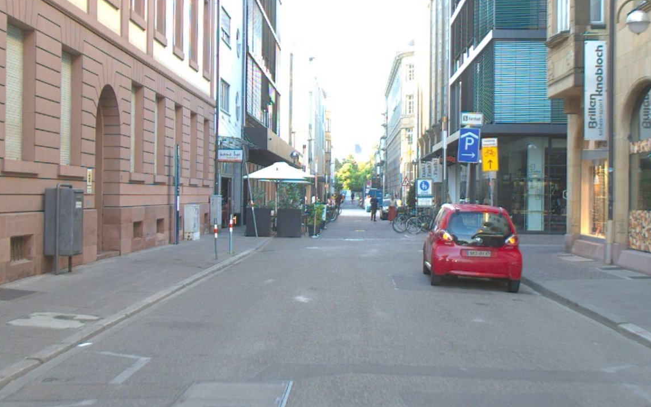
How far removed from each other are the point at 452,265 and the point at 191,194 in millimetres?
15990

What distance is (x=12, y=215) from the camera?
14.6m

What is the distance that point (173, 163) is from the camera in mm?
27568

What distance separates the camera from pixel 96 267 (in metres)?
18.7

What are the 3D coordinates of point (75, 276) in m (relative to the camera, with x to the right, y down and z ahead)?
(-4.50, 1.25, 16.41)

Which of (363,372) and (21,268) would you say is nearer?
(363,372)

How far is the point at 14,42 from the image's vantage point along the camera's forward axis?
15.2 m

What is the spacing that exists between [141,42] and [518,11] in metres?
18.4

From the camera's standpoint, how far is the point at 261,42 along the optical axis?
51.6m

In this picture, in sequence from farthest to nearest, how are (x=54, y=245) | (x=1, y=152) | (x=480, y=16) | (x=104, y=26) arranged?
(x=480, y=16) > (x=104, y=26) > (x=54, y=245) > (x=1, y=152)

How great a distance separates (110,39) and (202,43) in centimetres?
1294

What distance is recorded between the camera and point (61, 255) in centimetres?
1593

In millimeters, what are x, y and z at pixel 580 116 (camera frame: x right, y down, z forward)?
(6617, -2146, 23745)

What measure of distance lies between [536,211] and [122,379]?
30.7 metres

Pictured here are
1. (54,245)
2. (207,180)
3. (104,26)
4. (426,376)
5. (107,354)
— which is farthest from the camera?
(207,180)

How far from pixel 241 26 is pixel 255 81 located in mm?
5417

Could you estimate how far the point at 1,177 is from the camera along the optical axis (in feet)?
46.2

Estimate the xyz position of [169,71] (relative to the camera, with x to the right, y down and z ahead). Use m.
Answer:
(-4.60, -3.69, 26.77)

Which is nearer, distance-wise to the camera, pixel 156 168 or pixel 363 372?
pixel 363 372

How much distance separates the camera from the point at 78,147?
18.3 meters

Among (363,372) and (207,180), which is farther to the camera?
(207,180)

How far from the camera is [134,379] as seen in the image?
810 cm

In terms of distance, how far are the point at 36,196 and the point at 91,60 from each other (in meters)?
4.24
